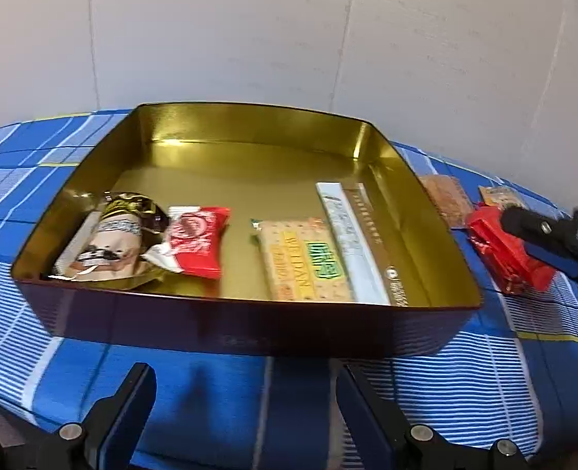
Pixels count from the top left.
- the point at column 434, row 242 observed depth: 22 cm
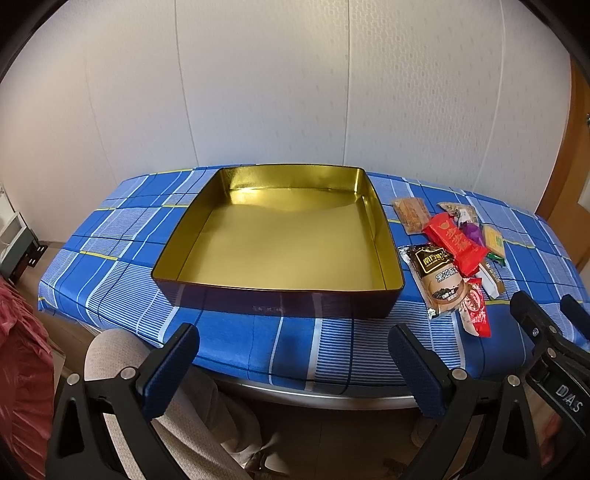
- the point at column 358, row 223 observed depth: 35 cm
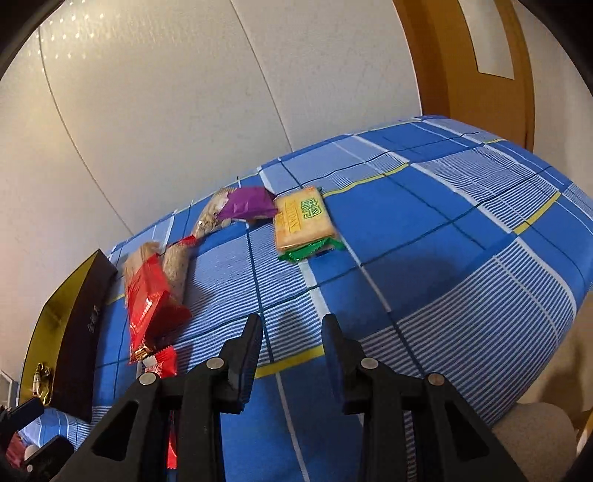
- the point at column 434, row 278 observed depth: 13 cm
